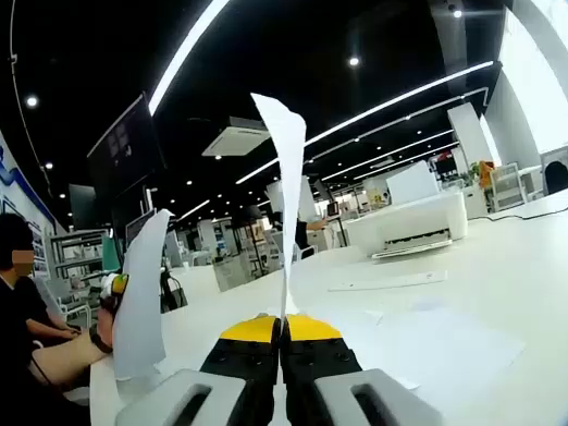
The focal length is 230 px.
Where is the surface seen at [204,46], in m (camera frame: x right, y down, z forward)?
(-0.817, -1.724, 1.800)

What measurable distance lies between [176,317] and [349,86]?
3.717m

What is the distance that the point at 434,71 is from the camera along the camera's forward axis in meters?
2.796

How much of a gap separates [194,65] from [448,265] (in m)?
2.761

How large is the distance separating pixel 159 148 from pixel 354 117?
3.921m

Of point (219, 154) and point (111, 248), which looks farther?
point (219, 154)

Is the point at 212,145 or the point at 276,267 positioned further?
the point at 276,267

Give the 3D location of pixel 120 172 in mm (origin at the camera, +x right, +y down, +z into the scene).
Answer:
(-733, -181, 826)

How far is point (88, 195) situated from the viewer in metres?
1.232

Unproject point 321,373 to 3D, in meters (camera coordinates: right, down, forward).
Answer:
(0.013, 0.053, 0.061)

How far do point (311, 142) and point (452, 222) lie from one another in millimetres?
4257

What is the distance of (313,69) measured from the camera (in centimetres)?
262.5

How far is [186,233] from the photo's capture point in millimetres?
5016

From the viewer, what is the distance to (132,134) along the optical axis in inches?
29.76

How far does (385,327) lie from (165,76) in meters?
2.367

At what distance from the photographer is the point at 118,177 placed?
83.6 centimetres

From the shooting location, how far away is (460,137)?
389.2 centimetres

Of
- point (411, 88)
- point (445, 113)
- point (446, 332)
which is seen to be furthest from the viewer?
point (445, 113)

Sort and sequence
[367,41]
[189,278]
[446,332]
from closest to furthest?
1. [446,332]
2. [189,278]
3. [367,41]

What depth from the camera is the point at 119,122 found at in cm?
76.2

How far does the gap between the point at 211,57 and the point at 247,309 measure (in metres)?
2.529

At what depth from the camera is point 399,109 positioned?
424.3 cm

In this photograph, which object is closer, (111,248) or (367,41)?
(111,248)
